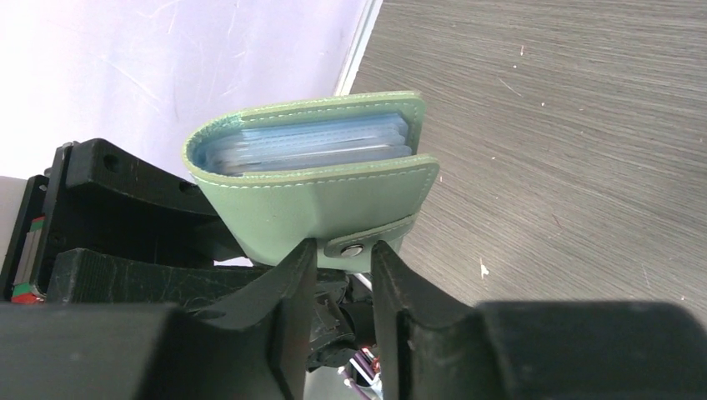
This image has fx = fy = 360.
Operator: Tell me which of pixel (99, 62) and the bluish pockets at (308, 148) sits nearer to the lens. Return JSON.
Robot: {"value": "bluish pockets at (308, 148)"}
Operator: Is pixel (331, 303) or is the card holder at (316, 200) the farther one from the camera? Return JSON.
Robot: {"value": "pixel (331, 303)"}
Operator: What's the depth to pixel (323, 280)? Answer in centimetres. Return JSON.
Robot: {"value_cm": 17.6}
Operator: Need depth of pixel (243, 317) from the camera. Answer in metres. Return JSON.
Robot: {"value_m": 0.072}
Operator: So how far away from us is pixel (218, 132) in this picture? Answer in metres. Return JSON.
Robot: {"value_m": 0.113}
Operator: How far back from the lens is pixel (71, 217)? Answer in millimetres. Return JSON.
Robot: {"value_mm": 131}
